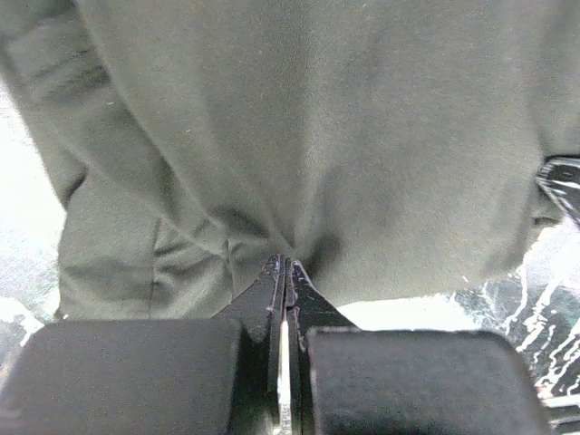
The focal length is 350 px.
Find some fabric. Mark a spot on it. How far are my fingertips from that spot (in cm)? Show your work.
Where the fingertips would meet: pixel (286, 266), depth: about 14.9 cm
Fabric: pixel (365, 140), depth: about 13.0 cm
Forward = object depth - fingertip depth = 13.0 - 14.9 = -1.9 cm
Right of the fingertips: about 2.9 cm
Down from the fingertips: about -4.9 cm
Total distance = sqrt(forward^2 + right^2 + down^2) = sqrt((-1.9)^2 + 2.9^2 + (-4.9)^2) = 6.0 cm
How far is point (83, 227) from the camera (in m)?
0.14
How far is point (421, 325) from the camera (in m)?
0.25
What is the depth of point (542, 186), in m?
0.15
